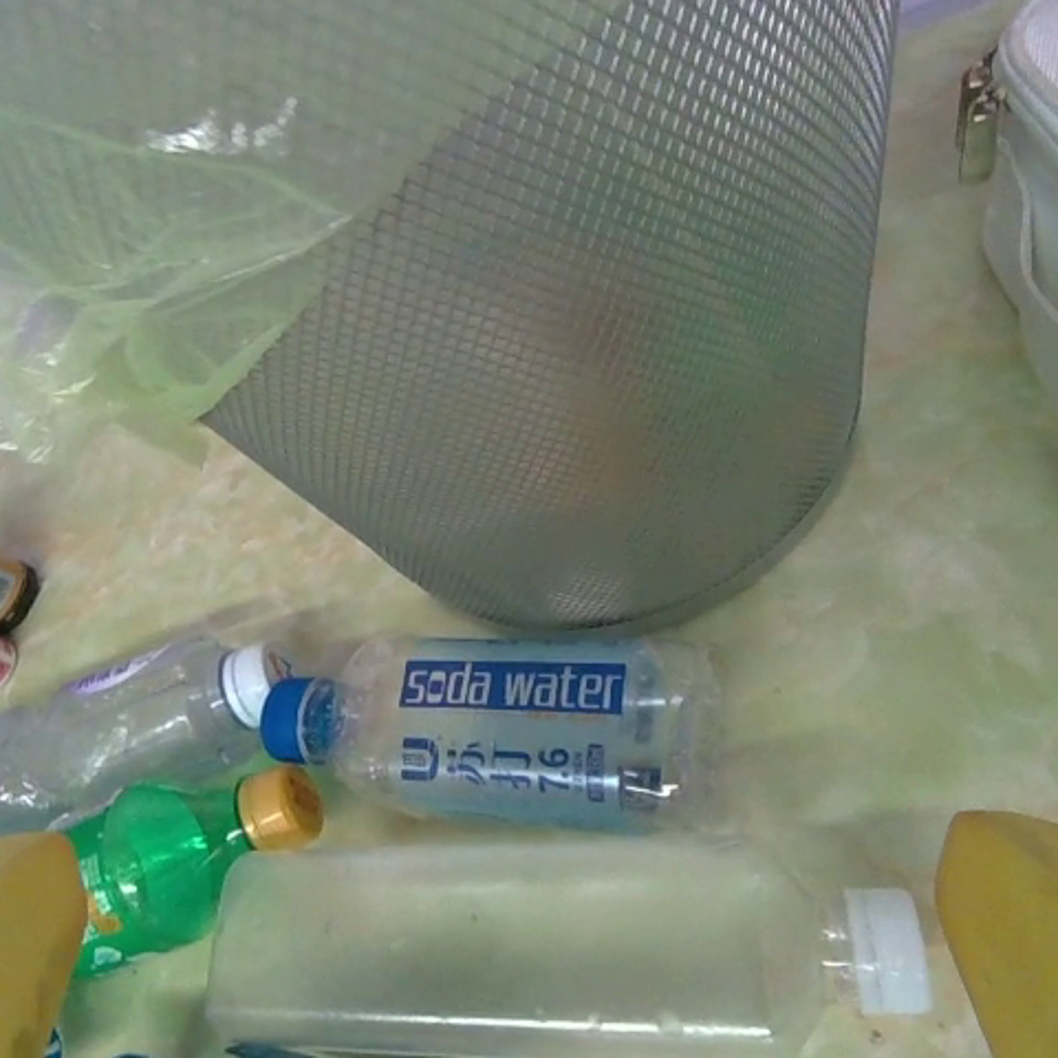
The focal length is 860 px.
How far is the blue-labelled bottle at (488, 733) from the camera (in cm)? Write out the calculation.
Physical size ≈ 5.4 cm
Edges: (488, 817), (490, 643)
Apparent size = √((490 - 488)² + (817 - 643)²) = 174 px
Distance from the camera = focal length · physical size / apparent size = 860 · 5.4 / 174 = 26.7 cm
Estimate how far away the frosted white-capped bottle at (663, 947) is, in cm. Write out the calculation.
Physical size ≈ 20.2 cm
Edges: (214, 947), (924, 947)
Apparent size = 924 - 214 = 710 px
Distance from the camera = focal length · physical size / apparent size = 860 · 20.2 / 710 = 24.5 cm
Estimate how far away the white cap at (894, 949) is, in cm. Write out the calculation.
Physical size ≈ 1.7 cm
Edges: (855, 956), (922, 945)
Apparent size = √((922 - 855)² + (956 - 945)²) = 68 px
Distance from the camera = focal length · physical size / apparent size = 860 · 1.7 / 68 = 21.5 cm
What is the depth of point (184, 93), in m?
0.107
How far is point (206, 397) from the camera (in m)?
0.178
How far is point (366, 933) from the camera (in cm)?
24.9
